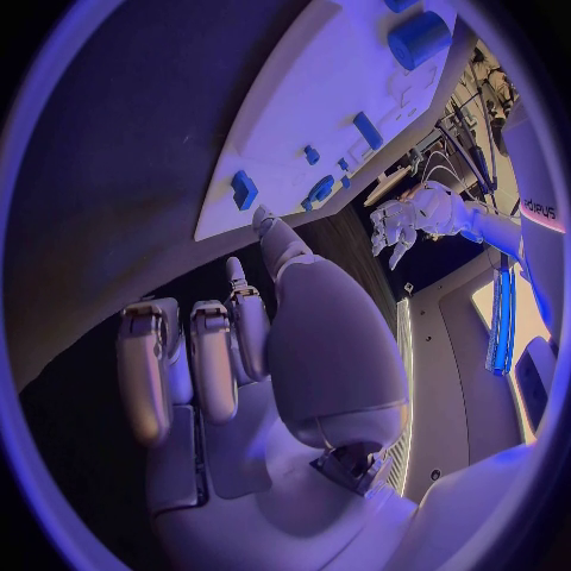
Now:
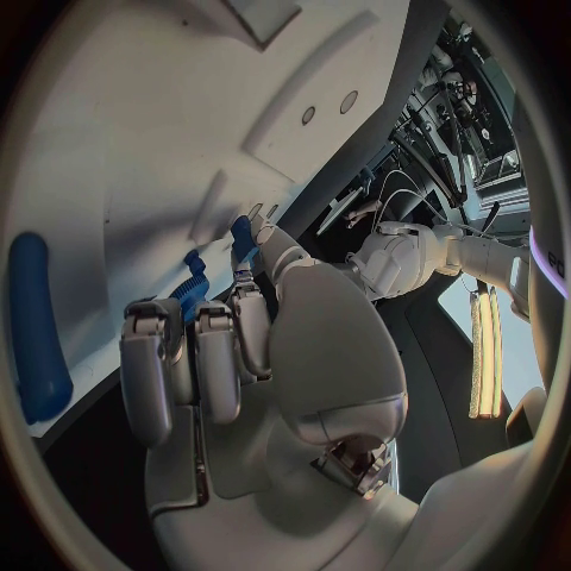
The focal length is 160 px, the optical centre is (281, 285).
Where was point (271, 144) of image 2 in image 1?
[382, 129]
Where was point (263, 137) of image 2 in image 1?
[381, 126]
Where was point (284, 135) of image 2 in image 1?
[386, 126]
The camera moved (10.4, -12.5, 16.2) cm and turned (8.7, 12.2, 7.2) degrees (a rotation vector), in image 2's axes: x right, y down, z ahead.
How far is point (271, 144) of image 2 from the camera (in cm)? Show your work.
Match in image 1: (382, 129)
Lens distortion: too large to triangulate
Estimated depth ≈ 8.7 cm
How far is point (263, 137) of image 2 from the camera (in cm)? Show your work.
Match in image 1: (381, 126)
Lens distortion: too large to triangulate
Estimated depth ≈ 7.8 cm
